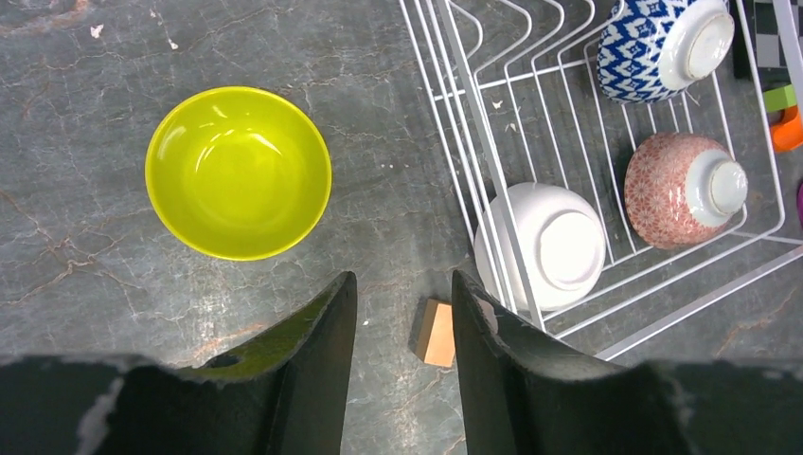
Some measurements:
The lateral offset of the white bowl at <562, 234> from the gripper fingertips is 4.6 inches right.
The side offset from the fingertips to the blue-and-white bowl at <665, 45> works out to 7.9 inches right.
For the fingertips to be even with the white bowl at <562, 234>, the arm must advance 4.2 inches.
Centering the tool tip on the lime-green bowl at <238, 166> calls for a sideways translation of 4.8 inches left.
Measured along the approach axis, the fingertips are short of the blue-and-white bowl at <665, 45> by 8.9 inches.
